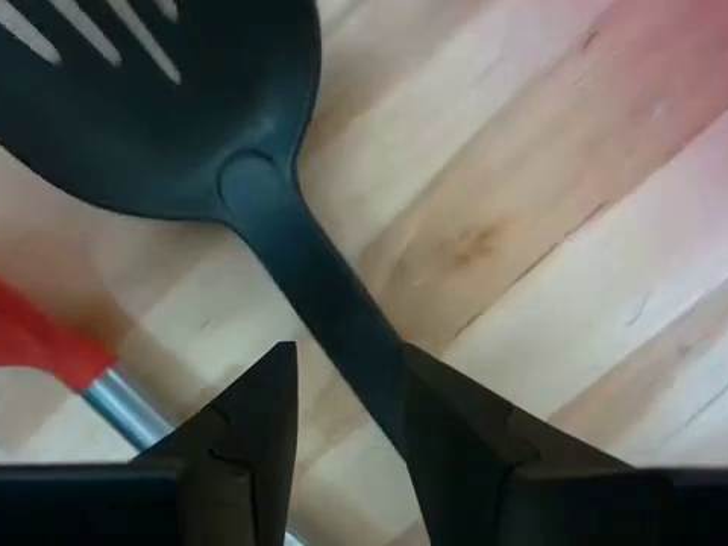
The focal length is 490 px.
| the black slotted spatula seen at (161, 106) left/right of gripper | left |
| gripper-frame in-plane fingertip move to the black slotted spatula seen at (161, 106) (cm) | left by 4.2, then up by 5.4 |
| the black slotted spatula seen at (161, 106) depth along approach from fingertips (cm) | 2.1 |
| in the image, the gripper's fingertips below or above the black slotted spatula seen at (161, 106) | below |
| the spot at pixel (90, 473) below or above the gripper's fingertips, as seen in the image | below |
